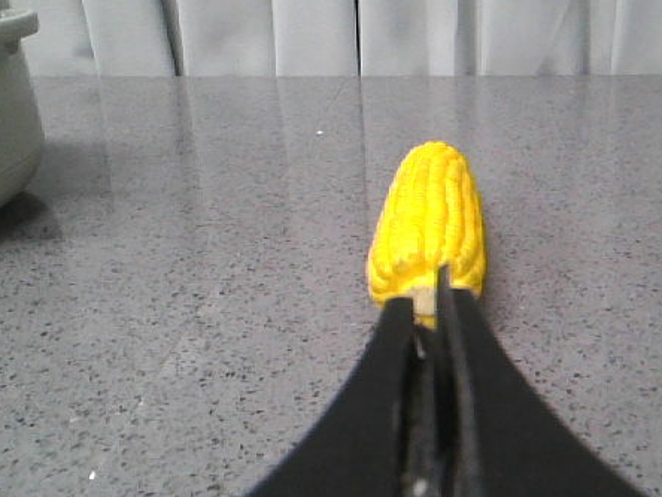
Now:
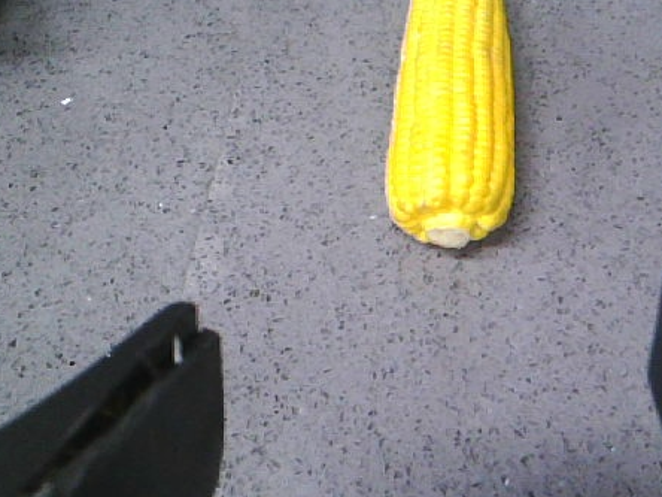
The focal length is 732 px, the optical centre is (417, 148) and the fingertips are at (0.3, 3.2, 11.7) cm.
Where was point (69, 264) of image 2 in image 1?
[50, 358]
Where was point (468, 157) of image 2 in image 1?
[441, 228]
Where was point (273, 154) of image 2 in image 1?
[263, 288]
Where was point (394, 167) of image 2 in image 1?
[374, 251]
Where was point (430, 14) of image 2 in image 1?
[409, 169]
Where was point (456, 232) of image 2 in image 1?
[431, 292]
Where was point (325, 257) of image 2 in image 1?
[304, 349]
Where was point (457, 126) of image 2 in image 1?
[430, 214]
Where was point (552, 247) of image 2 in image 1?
[527, 339]
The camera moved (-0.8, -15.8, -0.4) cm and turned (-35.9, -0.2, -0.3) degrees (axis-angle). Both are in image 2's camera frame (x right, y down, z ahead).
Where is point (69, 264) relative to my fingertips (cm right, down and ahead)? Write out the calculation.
Match in image 1: (50, 358)
Lens distortion: small
Corrected for the turn = (50, 358) rotated by (35.9, 0.2, 0.3) degrees = (45, -119)
Disparity in y = -119 - 264 = -383 px
Pixels from centre = -119 - 148 = -267 px
Depth = (focal length · move down - pixels from centre · move ahead) / disparity = (732 · (-15.8) - (-267) · (-0.4)) / (-383) = (-11565.6 - 106.8) / (-383) = -11672.4 / (-383) = 30.5 cm
Right of the camera = (x - centre x) · depth / focal length = (69 - 417) · 30.5 / 732 = -14.5 cm
Down from the camera = (y - centre y) · depth / focal length = (264 - 148) · 30.5 / 732 = 4.8 cm
Offset = (right, down, depth) - fingertips = (-14.5, 4.8, 30.5) - (0.3, 3.2, 11.7) = (-14.8, 1.6, 18.8) cm
Between the fingers? no
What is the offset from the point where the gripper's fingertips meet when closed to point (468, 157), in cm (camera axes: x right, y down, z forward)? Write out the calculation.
Match in image 1: (441, 228)
Lens distortion: small
Corrected for the turn = (441, 228) rotated by (35.9, 0.2, 0.3) degrees = (448, -269)
Disparity in y = -269 - 157 = -426 px
Pixels from centre = -269 - 148 = -417 px
Depth = (focal length · move down - pixels from centre · move ahead) / disparity = (732 · (-15.8) - (-417) · (-0.4)) / (-426) = (-11565.6 - 166.8) / (-426) = -11732.4 / (-426) = 27.5 cm
Right of the camera = (x - centre x) · depth / focal length = (468 - 417) · 27.5 / 732 = 1.9 cm
Down from the camera = (y - centre y) · depth / focal length = (157 - 148) · 27.5 / 732 = 0.3 cm
Offset = (right, down, depth) - fingertips = (1.9, 0.3, 27.5) - (0.3, 3.2, 11.7) = (1.6, -2.9, 15.8) cm
Between the fingers? no
